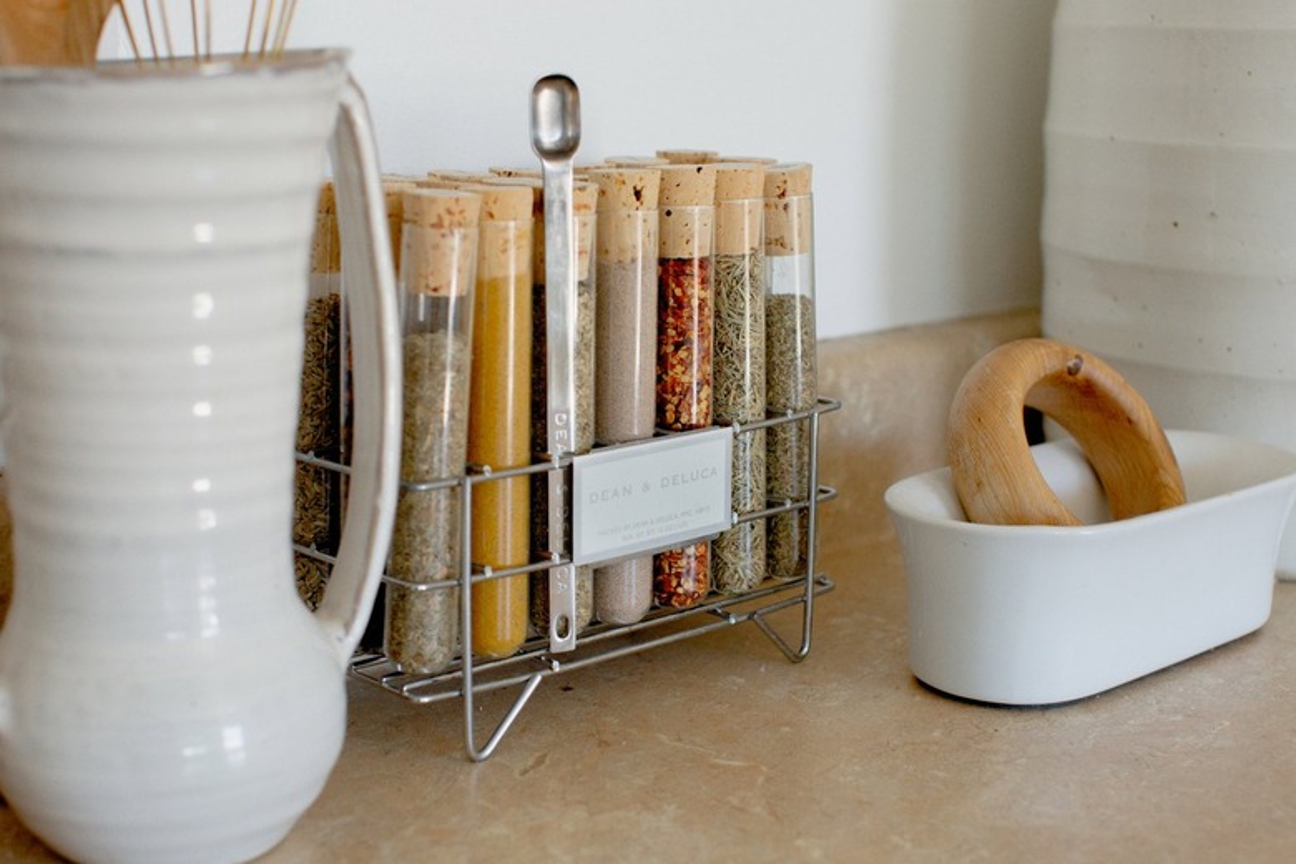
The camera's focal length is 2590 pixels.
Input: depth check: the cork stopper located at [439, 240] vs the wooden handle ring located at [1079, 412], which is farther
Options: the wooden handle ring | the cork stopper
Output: the wooden handle ring
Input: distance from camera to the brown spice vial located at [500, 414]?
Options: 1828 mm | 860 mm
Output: 860 mm
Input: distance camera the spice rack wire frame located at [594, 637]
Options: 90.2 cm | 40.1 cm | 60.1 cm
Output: 90.2 cm
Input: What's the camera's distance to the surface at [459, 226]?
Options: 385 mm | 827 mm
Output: 827 mm
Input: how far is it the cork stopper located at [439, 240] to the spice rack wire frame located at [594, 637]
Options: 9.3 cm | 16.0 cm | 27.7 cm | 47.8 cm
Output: 16.0 cm
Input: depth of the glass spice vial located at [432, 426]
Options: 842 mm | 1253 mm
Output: 842 mm
